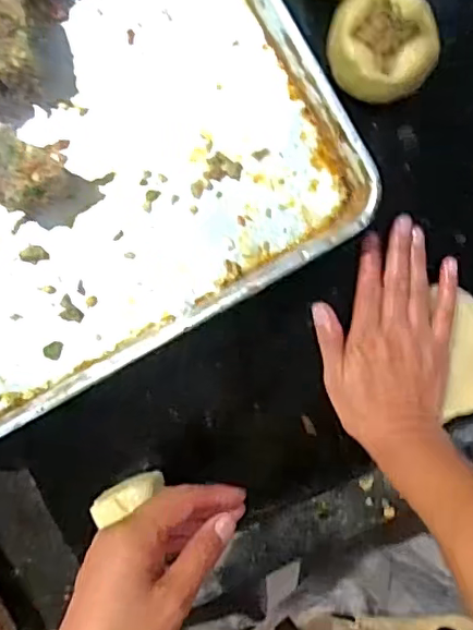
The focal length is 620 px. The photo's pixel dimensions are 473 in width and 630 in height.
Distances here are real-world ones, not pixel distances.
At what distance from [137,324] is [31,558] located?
226 mm

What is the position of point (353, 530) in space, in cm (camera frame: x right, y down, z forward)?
(10.2, 18.7, 53.5)

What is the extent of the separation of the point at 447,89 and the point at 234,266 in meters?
0.225

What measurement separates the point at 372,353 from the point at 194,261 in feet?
0.521

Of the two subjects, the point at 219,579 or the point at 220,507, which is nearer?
the point at 220,507

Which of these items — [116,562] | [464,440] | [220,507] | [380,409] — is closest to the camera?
[116,562]

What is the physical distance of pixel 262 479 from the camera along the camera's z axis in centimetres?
53.5

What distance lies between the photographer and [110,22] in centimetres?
50.7

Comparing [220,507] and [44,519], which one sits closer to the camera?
[220,507]

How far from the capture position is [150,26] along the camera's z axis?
0.506 meters

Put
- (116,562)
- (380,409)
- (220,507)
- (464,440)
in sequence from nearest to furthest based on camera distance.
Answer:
1. (116,562)
2. (220,507)
3. (380,409)
4. (464,440)

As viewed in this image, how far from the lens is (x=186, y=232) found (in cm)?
50.3

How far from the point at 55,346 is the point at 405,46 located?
353 mm

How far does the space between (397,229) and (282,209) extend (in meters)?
0.092

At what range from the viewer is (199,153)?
503mm

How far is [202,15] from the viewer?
0.502 metres

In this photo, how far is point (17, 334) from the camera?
51.5 centimetres

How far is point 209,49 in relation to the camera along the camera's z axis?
19.78 inches

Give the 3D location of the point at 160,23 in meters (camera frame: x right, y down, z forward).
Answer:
(-0.060, -0.232, 0.505)

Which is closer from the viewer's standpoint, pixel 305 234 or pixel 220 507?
pixel 220 507

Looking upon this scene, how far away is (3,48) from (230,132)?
0.565 ft

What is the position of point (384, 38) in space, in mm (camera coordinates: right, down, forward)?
(109, -203, 458)

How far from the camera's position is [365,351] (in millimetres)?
478
